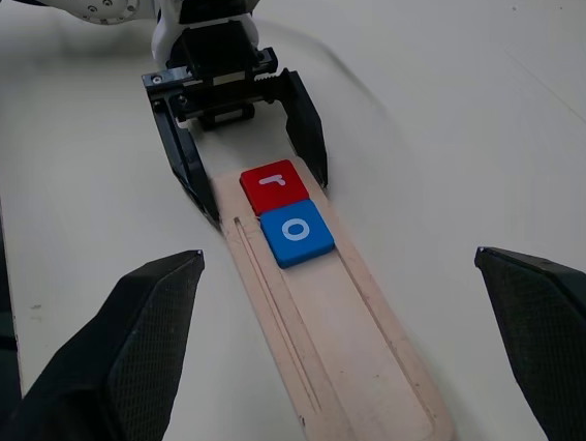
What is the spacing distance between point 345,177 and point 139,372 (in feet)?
0.696

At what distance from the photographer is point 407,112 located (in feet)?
0.980

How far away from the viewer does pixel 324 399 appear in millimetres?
188

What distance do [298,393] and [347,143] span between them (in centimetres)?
16.3

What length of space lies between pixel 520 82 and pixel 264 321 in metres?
0.287

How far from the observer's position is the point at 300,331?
0.204 m

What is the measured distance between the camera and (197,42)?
21.9cm

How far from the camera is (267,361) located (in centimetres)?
20.2

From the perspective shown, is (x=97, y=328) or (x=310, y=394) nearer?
(x=97, y=328)

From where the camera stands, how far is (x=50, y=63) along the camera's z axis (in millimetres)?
301

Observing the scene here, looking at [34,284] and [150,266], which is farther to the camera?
[34,284]

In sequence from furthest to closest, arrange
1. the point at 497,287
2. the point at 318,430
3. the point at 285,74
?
the point at 285,74, the point at 318,430, the point at 497,287

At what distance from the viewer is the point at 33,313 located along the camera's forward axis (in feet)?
0.676

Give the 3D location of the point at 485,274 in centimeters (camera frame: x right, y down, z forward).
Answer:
(4.8, 1.4, 10.1)

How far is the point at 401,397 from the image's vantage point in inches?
7.54

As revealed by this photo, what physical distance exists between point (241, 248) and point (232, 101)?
92mm

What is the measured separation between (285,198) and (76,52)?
21.0cm

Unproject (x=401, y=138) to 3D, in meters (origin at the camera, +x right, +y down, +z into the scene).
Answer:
(0.075, -0.057, 0.284)

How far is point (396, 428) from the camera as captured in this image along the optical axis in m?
0.184

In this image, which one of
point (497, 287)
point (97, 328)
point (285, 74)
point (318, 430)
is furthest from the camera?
point (285, 74)

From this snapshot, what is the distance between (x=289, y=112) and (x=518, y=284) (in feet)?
0.645

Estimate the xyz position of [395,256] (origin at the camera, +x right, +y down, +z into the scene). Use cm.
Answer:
(5.9, 2.0, 23.4)

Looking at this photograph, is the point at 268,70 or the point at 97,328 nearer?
the point at 97,328
